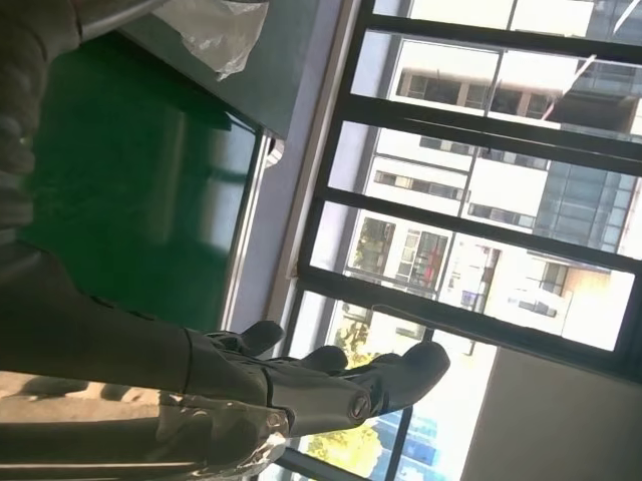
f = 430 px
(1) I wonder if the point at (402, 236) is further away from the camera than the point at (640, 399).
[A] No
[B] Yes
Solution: [B] Yes
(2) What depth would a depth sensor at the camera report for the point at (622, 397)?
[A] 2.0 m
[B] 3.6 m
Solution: [A] 2.0 m
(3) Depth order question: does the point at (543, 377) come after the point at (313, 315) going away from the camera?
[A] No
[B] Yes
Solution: [A] No
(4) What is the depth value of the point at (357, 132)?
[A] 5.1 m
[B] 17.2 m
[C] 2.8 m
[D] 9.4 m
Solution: [C] 2.8 m
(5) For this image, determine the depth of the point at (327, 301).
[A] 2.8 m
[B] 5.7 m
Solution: [A] 2.8 m
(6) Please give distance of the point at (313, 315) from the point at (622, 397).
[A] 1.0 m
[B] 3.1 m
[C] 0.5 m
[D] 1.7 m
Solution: [D] 1.7 m
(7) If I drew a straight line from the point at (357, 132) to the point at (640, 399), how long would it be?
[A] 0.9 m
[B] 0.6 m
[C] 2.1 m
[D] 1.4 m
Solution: [C] 2.1 m
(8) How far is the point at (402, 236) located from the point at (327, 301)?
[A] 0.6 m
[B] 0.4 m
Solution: [A] 0.6 m
